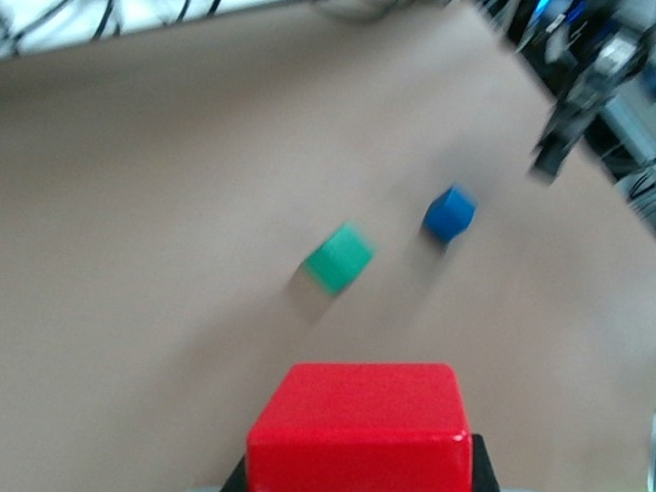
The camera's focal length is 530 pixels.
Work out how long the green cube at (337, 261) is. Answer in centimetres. 7.2 centimetres
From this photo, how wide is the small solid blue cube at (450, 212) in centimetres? 7.5 centimetres
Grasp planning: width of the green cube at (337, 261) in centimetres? 4.9 centimetres
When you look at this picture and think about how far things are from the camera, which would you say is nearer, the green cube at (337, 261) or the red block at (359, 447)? The red block
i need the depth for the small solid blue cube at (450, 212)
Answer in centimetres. 73.0 centimetres
